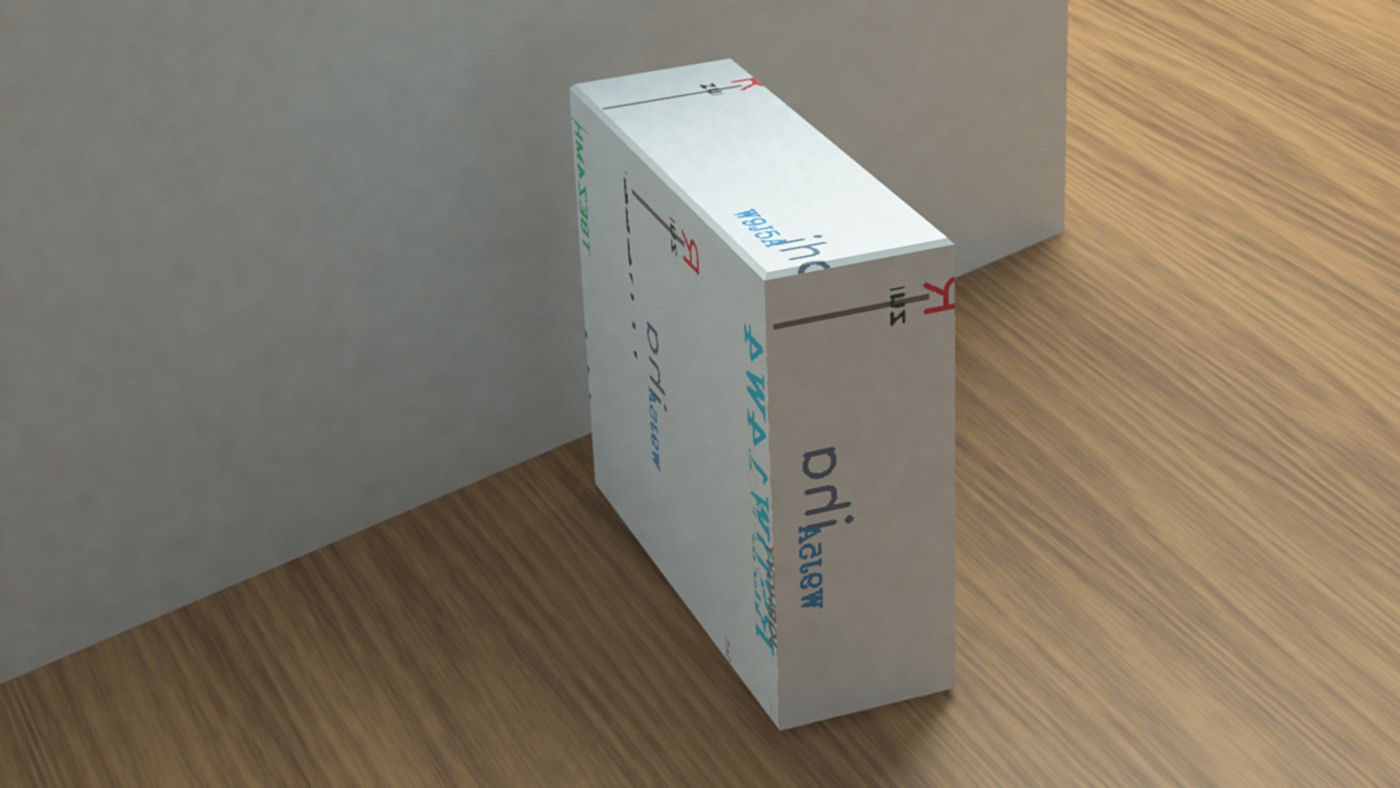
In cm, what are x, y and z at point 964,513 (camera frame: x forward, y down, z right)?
(45.9, 2.0, 4.3)

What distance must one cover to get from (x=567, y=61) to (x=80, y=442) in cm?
10.3

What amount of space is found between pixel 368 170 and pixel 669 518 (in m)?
0.073

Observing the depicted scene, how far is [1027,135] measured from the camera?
0.546 m

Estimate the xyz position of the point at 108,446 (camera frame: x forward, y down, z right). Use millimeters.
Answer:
(424, 8, -90)

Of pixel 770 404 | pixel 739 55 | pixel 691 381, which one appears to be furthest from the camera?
pixel 739 55

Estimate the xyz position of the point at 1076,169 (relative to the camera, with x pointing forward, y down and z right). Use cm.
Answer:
(59.3, -4.8, 8.0)

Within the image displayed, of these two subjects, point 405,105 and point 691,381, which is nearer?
point 691,381

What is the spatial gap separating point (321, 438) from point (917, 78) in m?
0.139

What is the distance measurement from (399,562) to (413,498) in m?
0.019

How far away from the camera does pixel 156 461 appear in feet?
1.412

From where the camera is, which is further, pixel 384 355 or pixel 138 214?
pixel 384 355

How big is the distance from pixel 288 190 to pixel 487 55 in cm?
4.1

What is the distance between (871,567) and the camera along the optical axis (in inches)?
15.58

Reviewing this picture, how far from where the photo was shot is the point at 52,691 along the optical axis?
42.1 cm

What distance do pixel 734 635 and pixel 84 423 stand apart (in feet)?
0.336

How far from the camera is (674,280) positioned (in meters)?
0.408

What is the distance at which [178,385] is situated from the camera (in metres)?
0.429

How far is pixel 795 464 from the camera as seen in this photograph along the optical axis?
15.12 inches

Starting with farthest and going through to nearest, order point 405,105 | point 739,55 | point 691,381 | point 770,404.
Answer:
1. point 739,55
2. point 405,105
3. point 691,381
4. point 770,404

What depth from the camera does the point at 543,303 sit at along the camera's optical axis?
47.4 cm

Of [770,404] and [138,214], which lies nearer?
[770,404]

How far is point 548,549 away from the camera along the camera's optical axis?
1.490 feet
